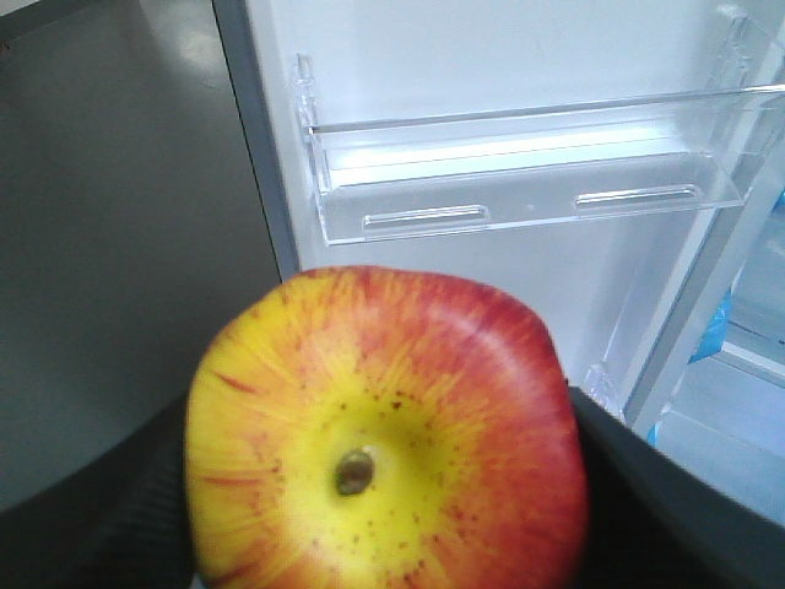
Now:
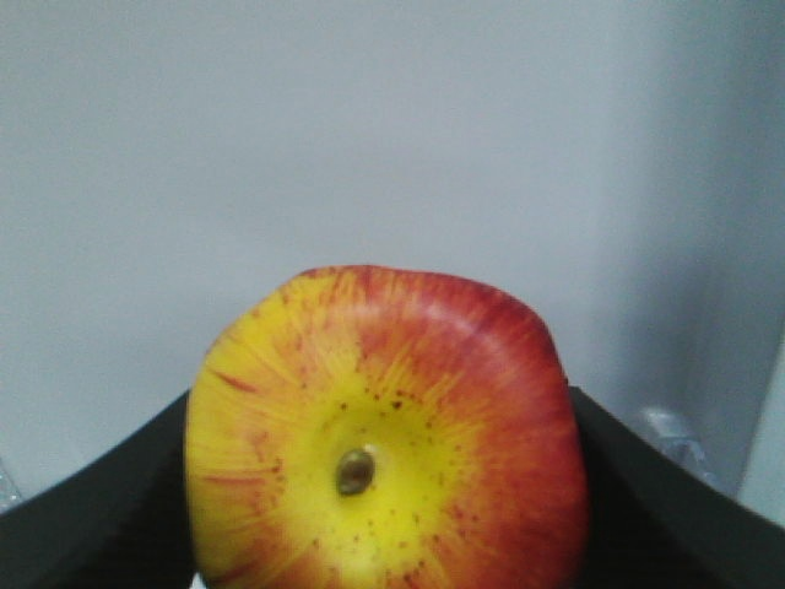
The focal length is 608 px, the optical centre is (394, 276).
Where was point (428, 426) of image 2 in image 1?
moved
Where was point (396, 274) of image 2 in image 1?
moved
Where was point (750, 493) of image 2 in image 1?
[780, 7]
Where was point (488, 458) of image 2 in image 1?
moved
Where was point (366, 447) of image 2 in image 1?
moved
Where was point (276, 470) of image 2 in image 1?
moved
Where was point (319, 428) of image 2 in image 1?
moved
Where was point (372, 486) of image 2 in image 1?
moved
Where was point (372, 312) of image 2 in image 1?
moved
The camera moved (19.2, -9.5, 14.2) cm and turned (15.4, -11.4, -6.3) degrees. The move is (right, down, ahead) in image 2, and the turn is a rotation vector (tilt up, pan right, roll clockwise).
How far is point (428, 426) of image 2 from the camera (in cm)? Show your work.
Same point in image 1: it moved, so can't triangulate
Estimated depth ≈ 8.7 cm
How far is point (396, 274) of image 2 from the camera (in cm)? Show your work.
Same point in image 1: it moved, so can't triangulate
Estimated depth ≈ 9.5 cm
